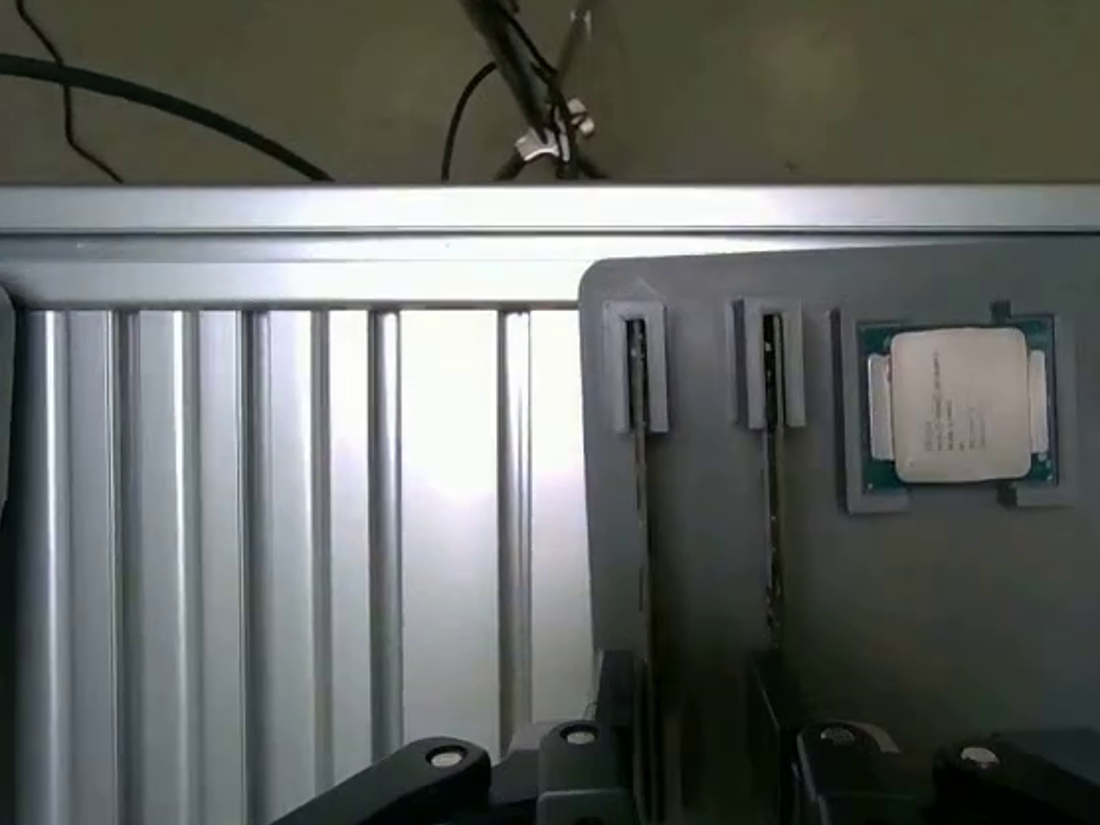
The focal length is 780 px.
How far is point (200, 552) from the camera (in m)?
0.24
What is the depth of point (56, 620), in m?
0.24
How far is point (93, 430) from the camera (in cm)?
23.9
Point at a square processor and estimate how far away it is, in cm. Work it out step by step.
Position in the image: (958, 398)
Edges: (867, 406), (1051, 400)
Apparent size = sqrt((1051 - 867)^2 + (406 - 400)^2) = 184 px
Physical size: about 5.1 cm
Distance from the camera = focal length * physical size / apparent size = 780 * 5.1 / 184 = 21.6 cm
